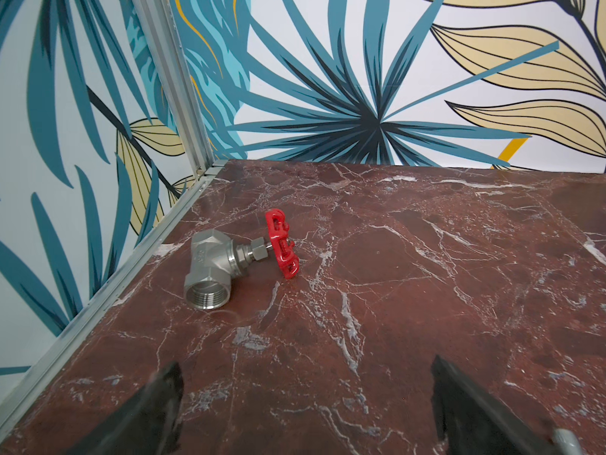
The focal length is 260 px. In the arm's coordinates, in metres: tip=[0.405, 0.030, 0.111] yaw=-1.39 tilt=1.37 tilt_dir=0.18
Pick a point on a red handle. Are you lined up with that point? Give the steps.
Red handle: at (283, 249)
Where the gripper would land if lowered straight down: (310, 449)
Gap right in the picture ≈ -0.022 m
Gap up in the picture ≈ 0.118 m
Picture right, in the arm's axes = (cos(yaw), sin(yaw)) = (cos(-1.39), sin(-1.39)) = (0.180, -0.984)
Picture up, in the arm's axes = (-sin(yaw), cos(yaw)) = (0.984, 0.180)
Move = gap right × picture right + gap up × picture up = -0.022 × (0.180, -0.984) + 0.118 × (0.984, 0.180) = (0.112, 0.043) m
Goal = tip + move = (0.405, 0.030) + (0.112, 0.043) = (0.517, 0.073) m
Length of the move = √(0.112² + 0.043²) = 0.120 m
Lined up (within 0.02 m)? 0.120 ≥ 0.02, so no
